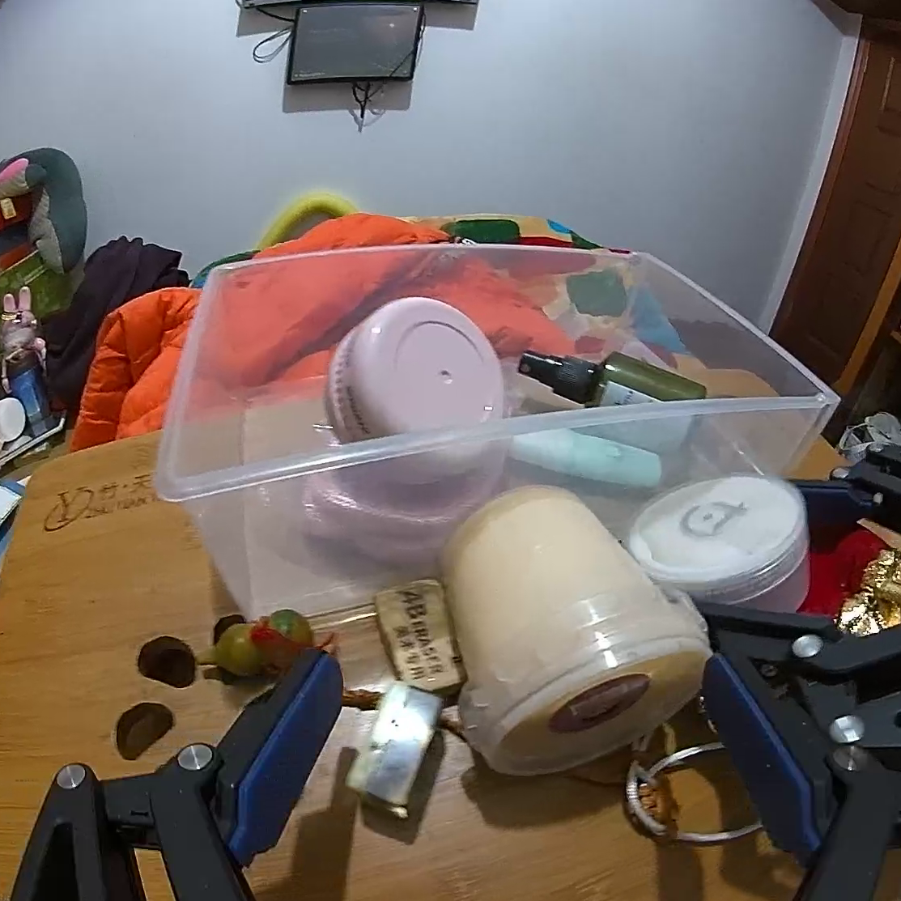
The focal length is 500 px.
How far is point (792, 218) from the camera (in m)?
1.847
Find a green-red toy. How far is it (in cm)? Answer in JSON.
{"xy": [257, 640], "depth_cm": 13.3}
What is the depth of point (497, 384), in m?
0.171
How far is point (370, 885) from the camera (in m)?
0.106
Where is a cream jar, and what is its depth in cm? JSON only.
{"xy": [573, 628], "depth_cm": 10.9}
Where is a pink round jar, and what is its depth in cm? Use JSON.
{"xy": [419, 381], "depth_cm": 14.6}
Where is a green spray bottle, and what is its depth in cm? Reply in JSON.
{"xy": [622, 381], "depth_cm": 22.6}
